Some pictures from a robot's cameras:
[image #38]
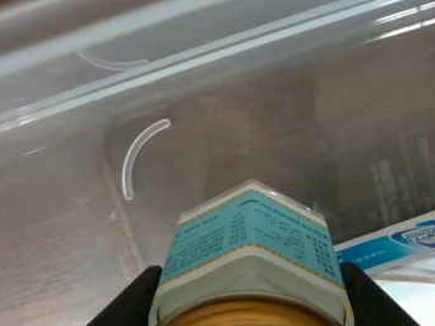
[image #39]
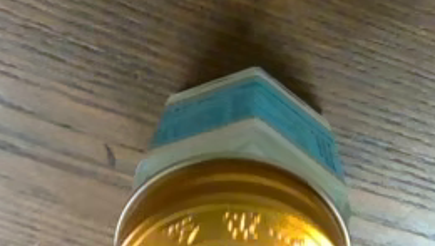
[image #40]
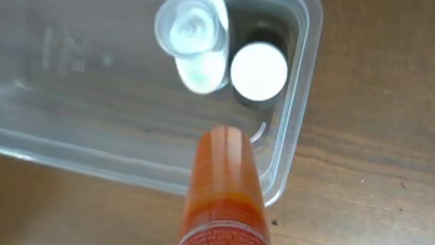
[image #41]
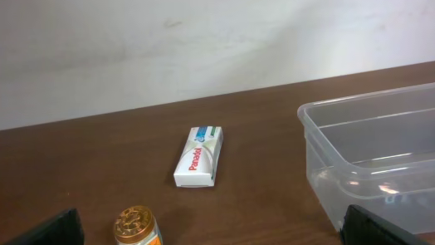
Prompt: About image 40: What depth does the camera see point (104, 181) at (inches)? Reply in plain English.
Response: As far as I can tell, point (104, 181) is 14.2 inches from the camera.

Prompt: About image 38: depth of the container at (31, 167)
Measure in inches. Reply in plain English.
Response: The distance between the lens and the container at (31, 167) is 5.9 inches.

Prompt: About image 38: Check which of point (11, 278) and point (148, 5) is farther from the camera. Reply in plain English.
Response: Comparing point (11, 278) with point (148, 5), the object at greater depth is point (11, 278).

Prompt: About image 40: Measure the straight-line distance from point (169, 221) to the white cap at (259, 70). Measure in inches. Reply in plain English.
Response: Point (169, 221) and the white cap at (259, 70) sit about 7.6 inches from each other.

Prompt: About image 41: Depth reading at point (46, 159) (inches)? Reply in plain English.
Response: The depth of point (46, 159) is 18.7 inches.

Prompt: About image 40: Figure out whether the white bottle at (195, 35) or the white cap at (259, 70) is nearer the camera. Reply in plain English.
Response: For the white cap at (259, 70) versus the white bottle at (195, 35), closer to the camera is the white bottle.

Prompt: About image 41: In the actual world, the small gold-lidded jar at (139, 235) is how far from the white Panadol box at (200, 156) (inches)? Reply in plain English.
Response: The real-world distance between the small gold-lidded jar at (139, 235) and the white Panadol box at (200, 156) is approximately 6.0 inches.

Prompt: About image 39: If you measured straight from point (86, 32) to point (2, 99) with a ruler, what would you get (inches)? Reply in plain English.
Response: From point (86, 32) to point (2, 99) it is 1.1 inches.

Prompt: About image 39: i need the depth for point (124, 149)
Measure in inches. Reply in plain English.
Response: Point (124, 149) sits 5.5 inches from the camera.

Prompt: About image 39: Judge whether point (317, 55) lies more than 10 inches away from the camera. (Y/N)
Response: N

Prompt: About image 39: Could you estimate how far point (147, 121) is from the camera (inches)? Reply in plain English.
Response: The estimated depth of point (147, 121) from the camera is 5.4 inches.

